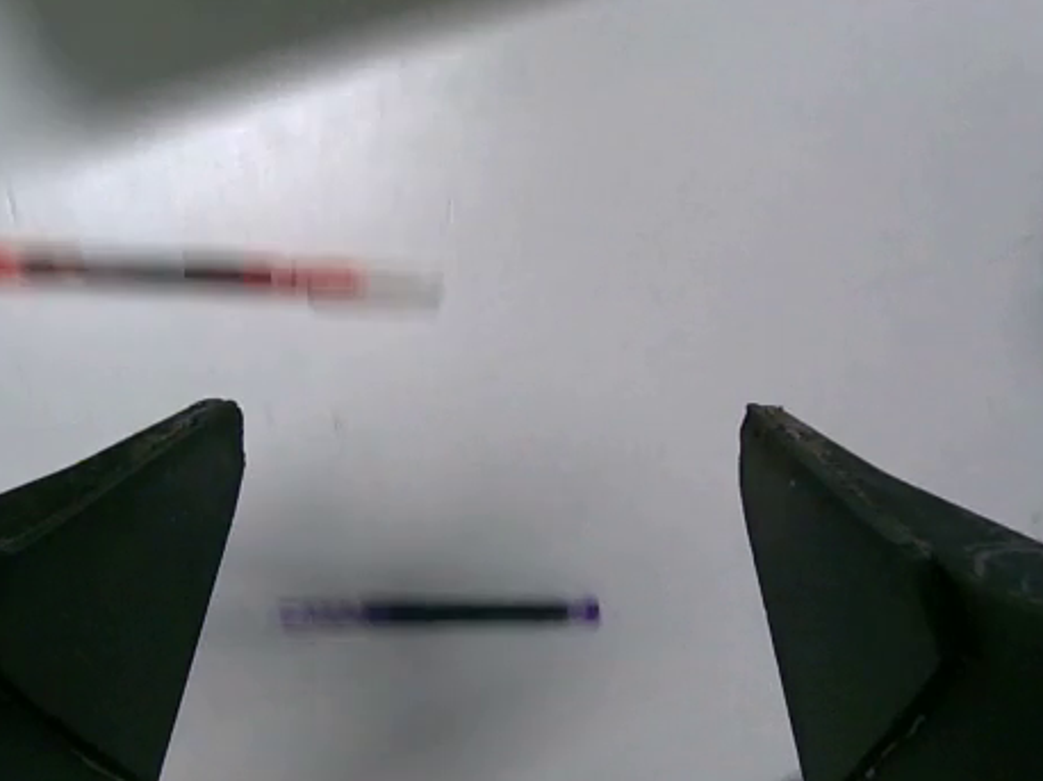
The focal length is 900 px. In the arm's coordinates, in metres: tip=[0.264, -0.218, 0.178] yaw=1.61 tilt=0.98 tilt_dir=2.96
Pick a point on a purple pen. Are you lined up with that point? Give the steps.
Purple pen: at (299, 611)
Where the gripper would land if lowered straight down: (358, 401)
Gap right in the picture ≈ -0.019 m
Gap up in the picture ≈ -0.069 m
Picture right, in the arm's axes = (cos(yaw), sin(yaw)) = (cos(1.61), sin(1.61)) = (-0.039, 0.999)
Picture up, in the arm's axes = (-sin(yaw), cos(yaw)) = (-0.999, -0.039)
Move = gap right · picture right + gap up · picture up = -0.019 · (-0.039, 0.999) + (-0.069) · (-0.999, -0.039) = (0.070, -0.016) m
Goal = tip + move = (0.264, -0.218) + (0.070, -0.016) = (0.334, -0.234) m
Distance to move = √(0.070² + (-0.016)²) = 0.072 m
Lined up (within 0.02 m)? 0.072 ≥ 0.02, so no
